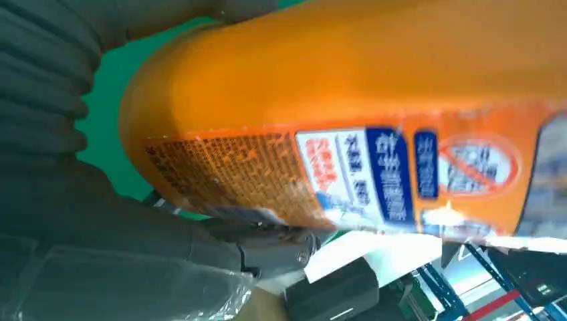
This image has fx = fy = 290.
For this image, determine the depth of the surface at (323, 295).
79.8 centimetres, roughly.
